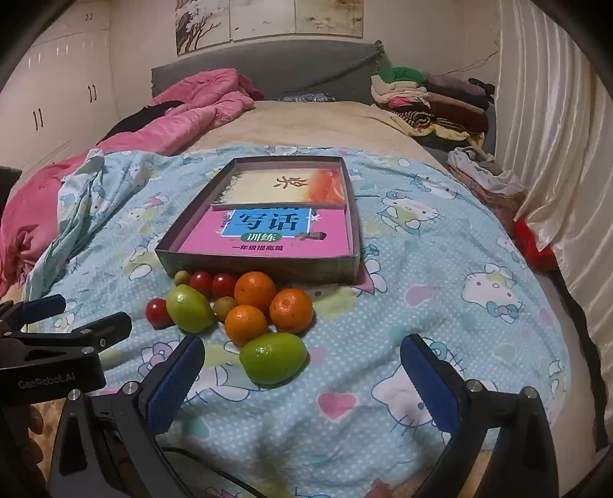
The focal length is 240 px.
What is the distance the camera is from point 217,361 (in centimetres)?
18.6

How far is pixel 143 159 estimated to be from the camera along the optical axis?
0.444m

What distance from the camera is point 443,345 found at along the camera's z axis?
0.186 m

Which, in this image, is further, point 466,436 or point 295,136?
point 295,136

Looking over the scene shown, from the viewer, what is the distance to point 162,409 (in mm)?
62

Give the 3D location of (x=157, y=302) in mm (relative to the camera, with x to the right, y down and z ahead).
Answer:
(-147, 35, 201)

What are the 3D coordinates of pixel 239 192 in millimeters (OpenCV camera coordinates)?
(-105, -124, 361)

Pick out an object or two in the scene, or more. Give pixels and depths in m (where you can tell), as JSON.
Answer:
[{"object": "shallow cardboard box", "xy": [267, 268], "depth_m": 0.227}, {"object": "curtain", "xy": [555, 153]}, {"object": "pink quilt", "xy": [191, 103], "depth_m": 1.148}]

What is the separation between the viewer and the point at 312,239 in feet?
0.922

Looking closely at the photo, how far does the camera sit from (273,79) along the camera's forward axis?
1510mm

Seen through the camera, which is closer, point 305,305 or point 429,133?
point 305,305

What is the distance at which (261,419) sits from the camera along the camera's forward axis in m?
0.151

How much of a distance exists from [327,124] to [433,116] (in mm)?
1005

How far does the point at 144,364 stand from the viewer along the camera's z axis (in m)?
0.169

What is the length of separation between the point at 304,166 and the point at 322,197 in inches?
5.26

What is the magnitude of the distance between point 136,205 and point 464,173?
152.0 centimetres

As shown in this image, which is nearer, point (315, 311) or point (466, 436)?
point (466, 436)

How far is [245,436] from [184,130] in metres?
0.865
